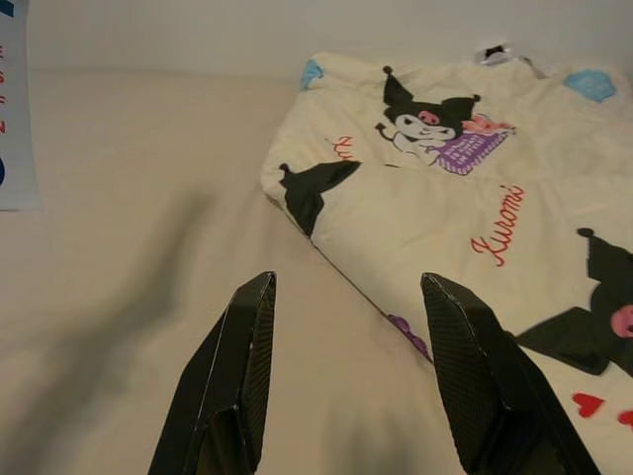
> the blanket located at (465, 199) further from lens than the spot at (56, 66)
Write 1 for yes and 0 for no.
0
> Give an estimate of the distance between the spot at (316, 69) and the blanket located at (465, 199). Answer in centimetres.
It's about 42.9 centimetres.
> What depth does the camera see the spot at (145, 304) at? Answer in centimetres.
Maybe 50.2 centimetres.
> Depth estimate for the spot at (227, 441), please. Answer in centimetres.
I'd estimate 6.9 centimetres.
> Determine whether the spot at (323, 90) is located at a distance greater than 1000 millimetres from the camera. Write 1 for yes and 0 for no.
0
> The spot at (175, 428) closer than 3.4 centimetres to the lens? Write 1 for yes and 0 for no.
0
